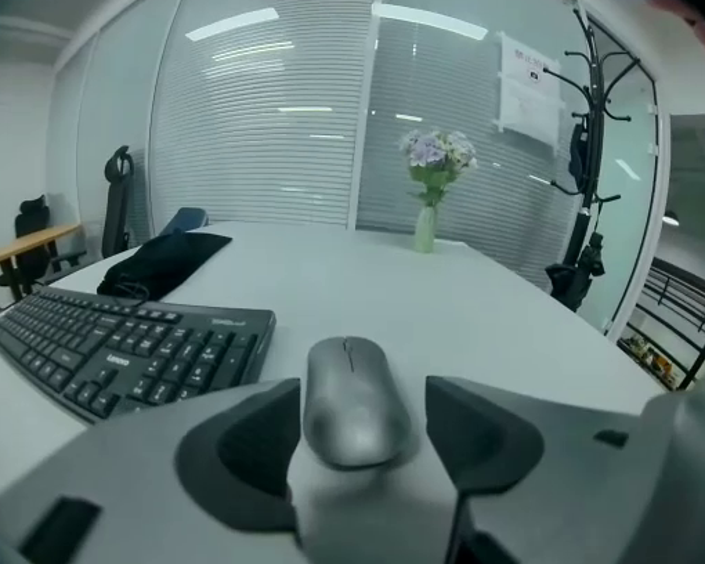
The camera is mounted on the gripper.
Need to know the nearer one: the point at [510, 274] or the point at [277, 437]. Tell me briefly.

The point at [277, 437] is closer to the camera.

Find the depth of the point at [454, 449]. Tell me briefly.

I'd estimate 2.5 in.

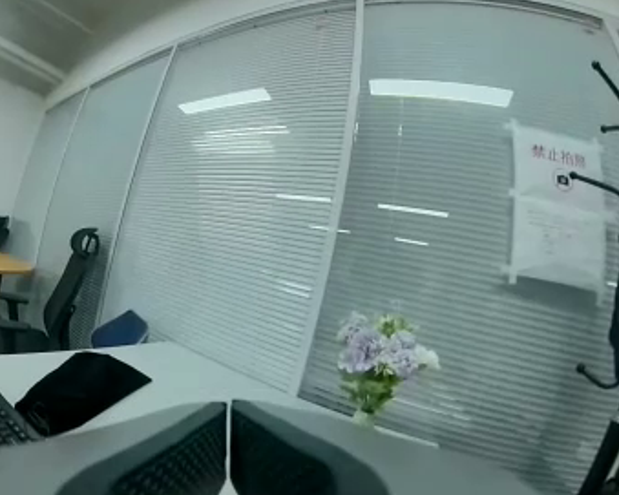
Need to know the nearer one: the point at [442, 444] or the point at [4, 88]. Tell me briefly.

The point at [442, 444] is closer to the camera.

Find the depth of the point at [205, 22]. Tell me briefly.

I'd estimate 50.2 in.

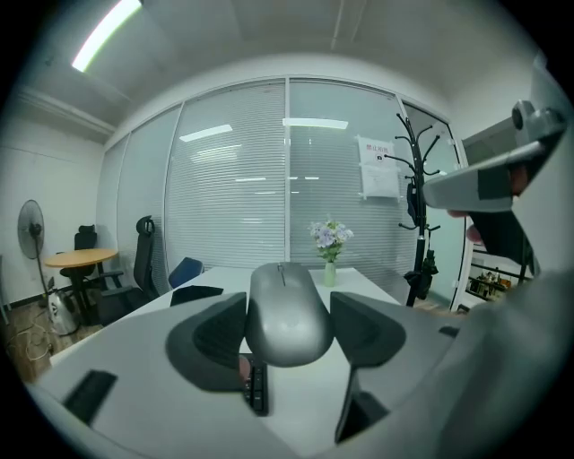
Need to know the nearer one: the point at [315, 328] or the point at [385, 146]. Tell me briefly.

The point at [315, 328] is closer to the camera.

Find the depth of the point at [252, 186]. Tell me briefly.

I'd estimate 34.5 in.

